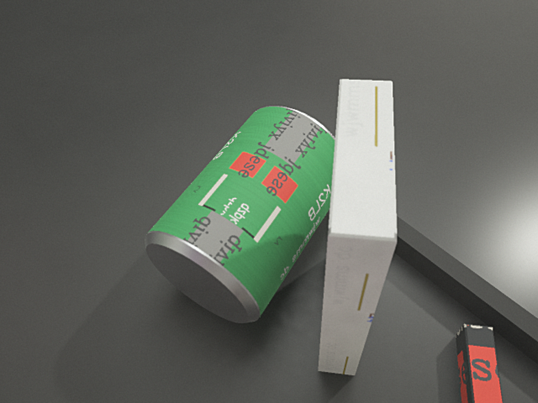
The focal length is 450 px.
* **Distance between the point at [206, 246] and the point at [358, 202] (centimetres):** 9
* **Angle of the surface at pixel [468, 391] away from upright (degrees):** 2
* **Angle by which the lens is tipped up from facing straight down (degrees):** 36
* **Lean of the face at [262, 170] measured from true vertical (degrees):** 77
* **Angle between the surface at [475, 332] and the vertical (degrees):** 90
